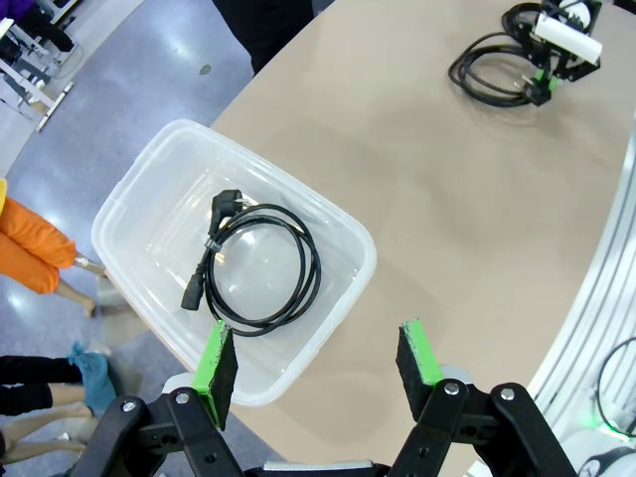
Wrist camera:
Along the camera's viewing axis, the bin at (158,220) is 49.4 cm out.
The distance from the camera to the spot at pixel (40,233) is 114.2 cm.
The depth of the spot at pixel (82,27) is 255.0 cm.
